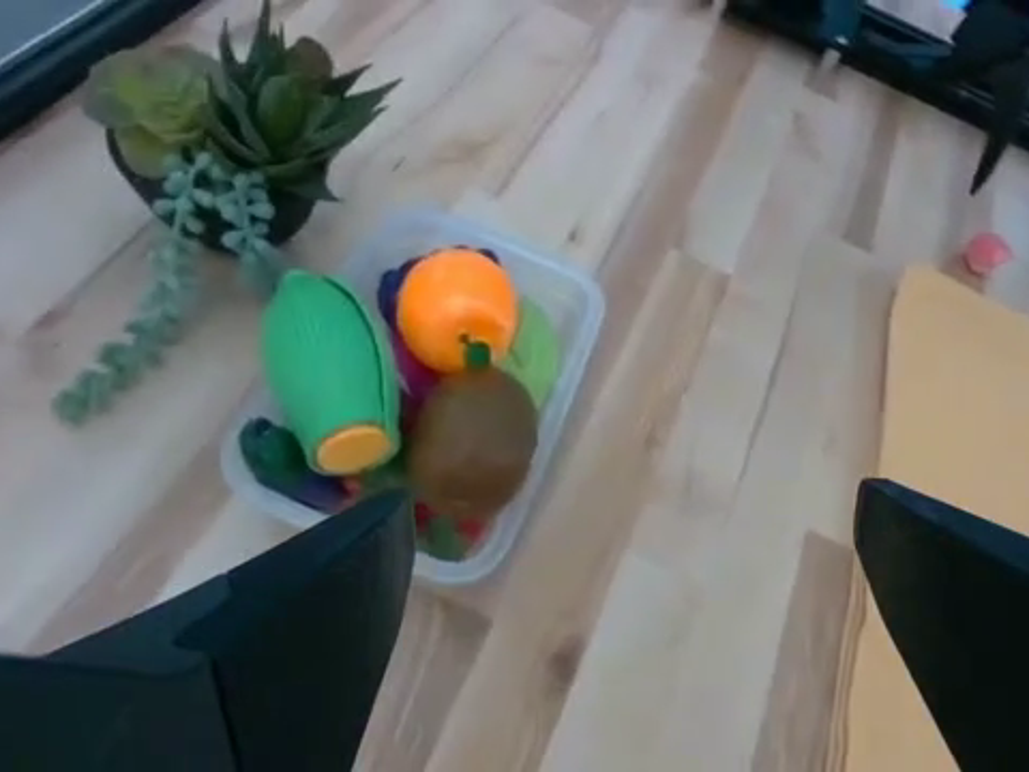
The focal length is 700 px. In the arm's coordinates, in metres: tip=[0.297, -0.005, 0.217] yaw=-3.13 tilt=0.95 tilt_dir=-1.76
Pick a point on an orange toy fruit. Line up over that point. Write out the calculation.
Orange toy fruit: pixel (459, 301)
Where the gripper would land: (458, 717)
Error right in the image ≈ -0.022 m
Error up in the image ≈ 0.145 m
Image right, in the arm's axes = (cos(yaw), sin(yaw)) = (cos(-3.13), sin(-3.13)) = (-1.000, -0.012)
Image up, in the arm's axes = (-sin(yaw), cos(yaw)) = (0.012, -1.000)
Move = error right × image right + error up × image up = -0.022 × (-1.000, -0.012) + 0.145 × (0.012, -1.000) = (0.024, -0.145) m
Target = tip + move = (0.297, -0.005) + (0.024, -0.145) = (0.321, -0.150) m
Length of the move = √(0.024² + (-0.145)²) = 0.147 m
Lined up before the move (within 0.02 m)? 0.147 ≥ 0.02, so no
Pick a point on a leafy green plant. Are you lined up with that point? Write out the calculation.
Leafy green plant: pixel (144, 84)
Where the gripper would land: (458, 717)
Error right in the image ≈ -0.177 m
Error up in the image ≈ 0.250 m
Image right, in the arm's axes = (cos(yaw), sin(yaw)) = (cos(-3.13), sin(-3.13)) = (-1.000, -0.012)
Image up, in the arm's axes = (-sin(yaw), cos(yaw)) = (0.012, -1.000)
Move = error right × image right + error up × image up = -0.177 × (-1.000, -0.012) + 0.250 × (0.012, -1.000) = (0.180, -0.248) m
Target = tip + move = (0.297, -0.005) + (0.180, -0.248) = (0.477, -0.253) m
Length of the move = √(0.180² + (-0.248)²) = 0.306 m
Lined up (within 0.02 m)? 0.306 ≥ 0.02, so no
